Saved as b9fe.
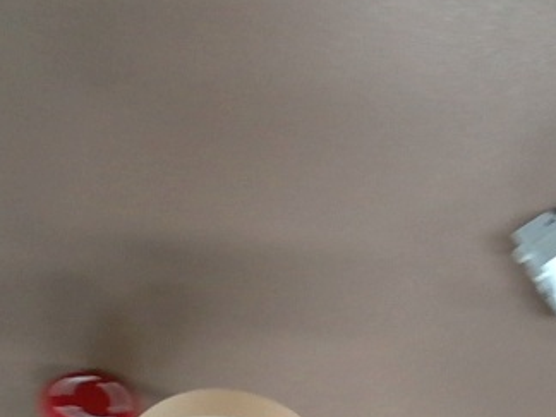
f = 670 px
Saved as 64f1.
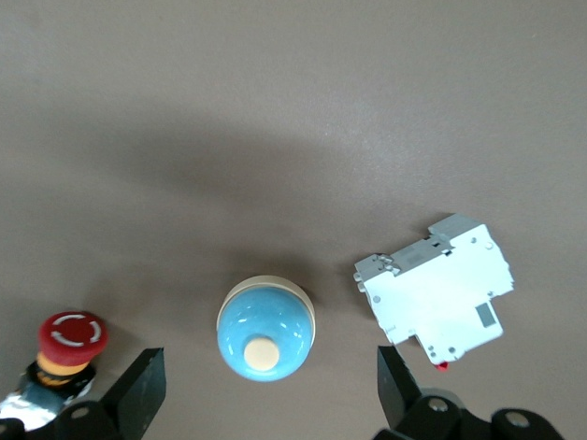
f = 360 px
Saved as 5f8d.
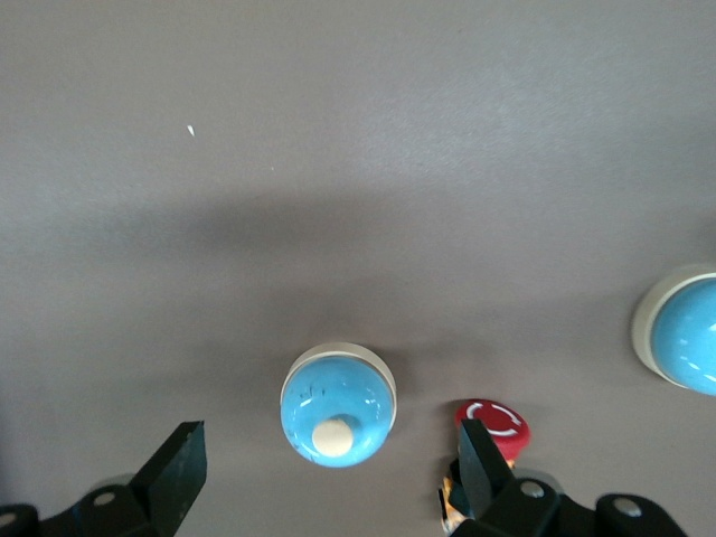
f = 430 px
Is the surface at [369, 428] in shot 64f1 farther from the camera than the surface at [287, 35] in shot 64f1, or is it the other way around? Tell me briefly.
My answer is the surface at [369, 428] in shot 64f1.
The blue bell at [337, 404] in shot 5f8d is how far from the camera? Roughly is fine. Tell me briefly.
About 0.21 meters.
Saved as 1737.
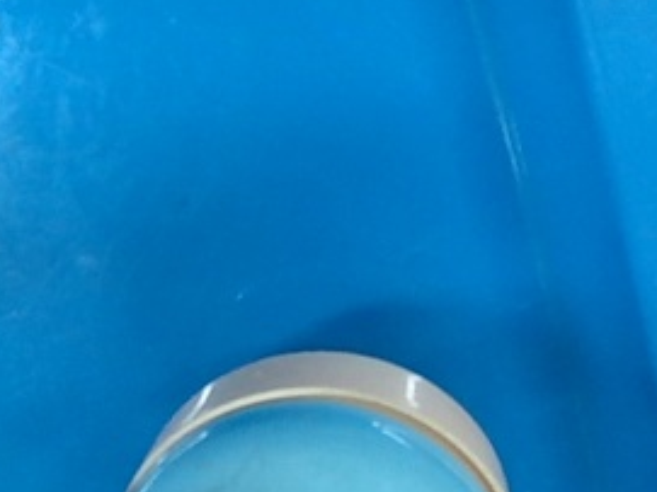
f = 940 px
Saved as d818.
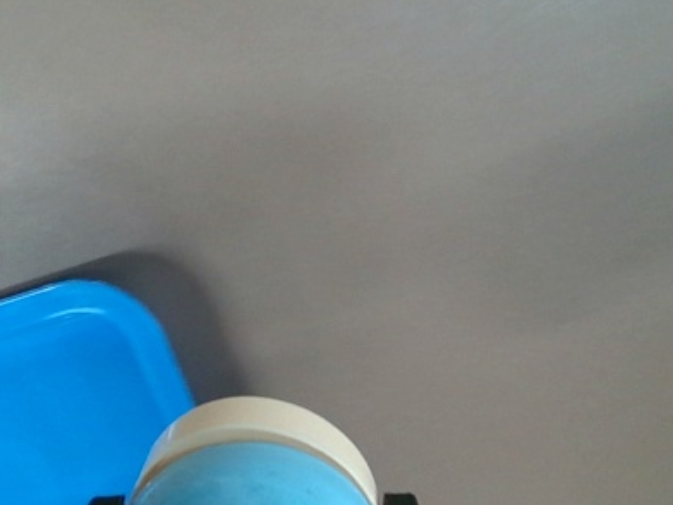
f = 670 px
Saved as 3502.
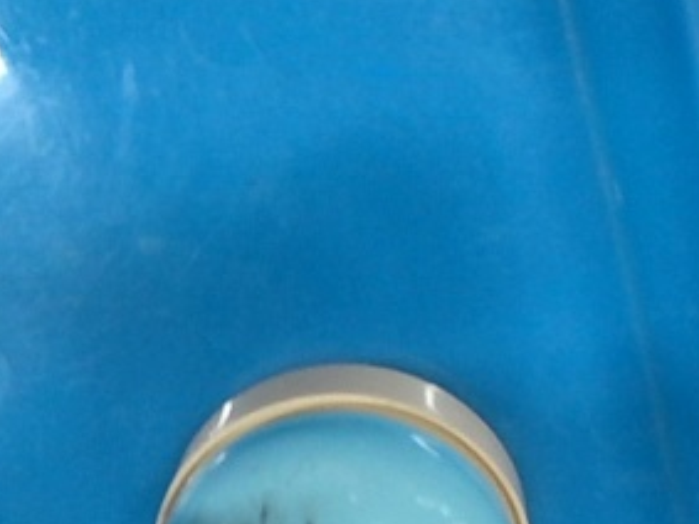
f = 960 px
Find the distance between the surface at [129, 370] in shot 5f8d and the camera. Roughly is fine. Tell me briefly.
The camera is 0.25 meters from the surface at [129, 370] in shot 5f8d.
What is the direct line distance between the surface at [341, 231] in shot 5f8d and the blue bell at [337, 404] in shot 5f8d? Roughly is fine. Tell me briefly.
0.09 meters or so.
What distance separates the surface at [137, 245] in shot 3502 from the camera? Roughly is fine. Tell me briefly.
Roughly 0.16 meters from the viewpoint.
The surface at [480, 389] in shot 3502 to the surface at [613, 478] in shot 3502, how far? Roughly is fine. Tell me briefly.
My estimate is 0.03 meters.
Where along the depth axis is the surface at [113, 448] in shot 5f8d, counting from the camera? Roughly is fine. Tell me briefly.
About 0.26 meters from the camera.
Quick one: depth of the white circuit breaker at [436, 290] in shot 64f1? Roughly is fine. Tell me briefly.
It's about 0.20 meters away.
